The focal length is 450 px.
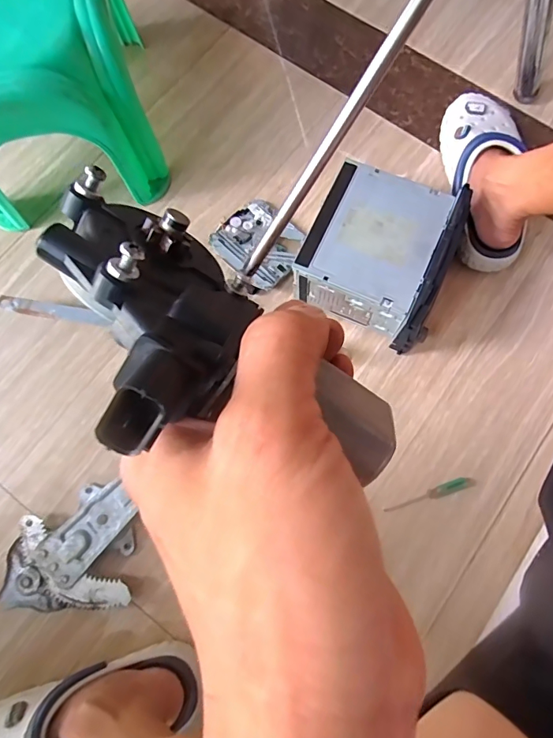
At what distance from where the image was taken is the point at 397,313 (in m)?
0.553

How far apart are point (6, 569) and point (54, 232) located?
0.586 metres

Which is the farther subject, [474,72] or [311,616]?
[474,72]

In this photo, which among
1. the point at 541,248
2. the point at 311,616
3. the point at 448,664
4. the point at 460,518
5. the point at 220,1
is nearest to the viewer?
the point at 311,616

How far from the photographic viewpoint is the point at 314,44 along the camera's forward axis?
2.395ft

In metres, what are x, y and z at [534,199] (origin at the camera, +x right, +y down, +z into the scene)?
(0.299, -0.196, 0.509)

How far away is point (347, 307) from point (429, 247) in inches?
4.99

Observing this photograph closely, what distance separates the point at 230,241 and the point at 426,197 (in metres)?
0.275

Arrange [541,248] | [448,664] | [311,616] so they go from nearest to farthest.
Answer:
[311,616] < [448,664] < [541,248]

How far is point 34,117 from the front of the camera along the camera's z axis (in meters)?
0.517

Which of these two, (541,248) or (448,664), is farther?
(541,248)

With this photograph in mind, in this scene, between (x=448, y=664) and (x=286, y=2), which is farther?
(x=286, y=2)

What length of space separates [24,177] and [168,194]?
21.9 cm

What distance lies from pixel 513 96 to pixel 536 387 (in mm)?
468

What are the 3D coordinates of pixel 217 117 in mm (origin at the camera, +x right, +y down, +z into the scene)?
(-94, -404, 713)

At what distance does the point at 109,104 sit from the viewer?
1.793ft

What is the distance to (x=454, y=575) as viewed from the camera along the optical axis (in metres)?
0.564

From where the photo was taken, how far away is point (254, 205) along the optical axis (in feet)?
2.194

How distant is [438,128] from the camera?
0.696 meters

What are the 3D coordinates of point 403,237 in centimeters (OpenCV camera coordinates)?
(16.1, -16.6, 56.0)

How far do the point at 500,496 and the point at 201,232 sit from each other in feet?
1.839

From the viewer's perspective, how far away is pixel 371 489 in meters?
0.593

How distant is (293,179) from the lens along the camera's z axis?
27.50 inches
